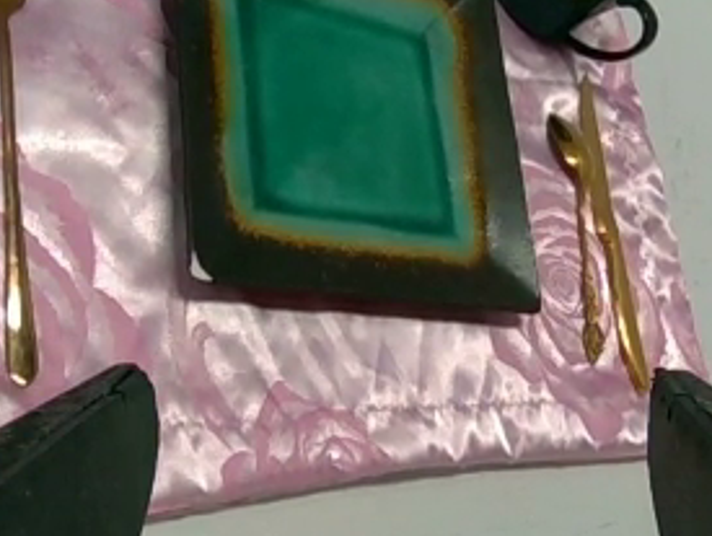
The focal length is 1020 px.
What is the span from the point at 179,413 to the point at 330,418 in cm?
7.2

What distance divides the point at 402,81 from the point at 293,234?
0.430ft

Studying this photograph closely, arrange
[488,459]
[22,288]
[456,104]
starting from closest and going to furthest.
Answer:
1. [22,288]
2. [488,459]
3. [456,104]

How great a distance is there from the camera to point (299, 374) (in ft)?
1.48

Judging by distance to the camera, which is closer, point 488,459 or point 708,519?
point 708,519

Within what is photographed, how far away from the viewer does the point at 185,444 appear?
1.323 ft

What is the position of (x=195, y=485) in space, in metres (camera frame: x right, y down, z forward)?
(-0.062, 0.085, 0.401)

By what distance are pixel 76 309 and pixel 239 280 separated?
0.221 feet

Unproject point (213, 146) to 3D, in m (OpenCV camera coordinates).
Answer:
(-0.062, -0.053, 0.452)

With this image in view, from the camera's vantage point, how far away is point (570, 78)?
65.7 cm

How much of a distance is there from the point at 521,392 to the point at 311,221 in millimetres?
149

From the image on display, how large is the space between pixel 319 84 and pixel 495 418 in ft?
0.62

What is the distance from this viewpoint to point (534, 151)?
23.99 inches

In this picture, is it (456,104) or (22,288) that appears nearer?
(22,288)

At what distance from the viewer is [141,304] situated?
16.46 inches

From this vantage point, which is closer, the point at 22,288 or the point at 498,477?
the point at 22,288

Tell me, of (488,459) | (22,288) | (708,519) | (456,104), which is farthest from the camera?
(456,104)

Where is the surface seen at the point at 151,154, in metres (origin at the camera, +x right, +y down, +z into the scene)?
(-0.087, -0.049, 0.445)

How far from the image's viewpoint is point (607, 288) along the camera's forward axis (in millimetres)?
611

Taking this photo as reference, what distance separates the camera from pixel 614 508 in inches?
22.09

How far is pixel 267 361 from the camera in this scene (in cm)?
44.4

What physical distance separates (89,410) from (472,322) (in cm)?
41.2

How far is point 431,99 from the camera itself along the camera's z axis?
55.8 centimetres
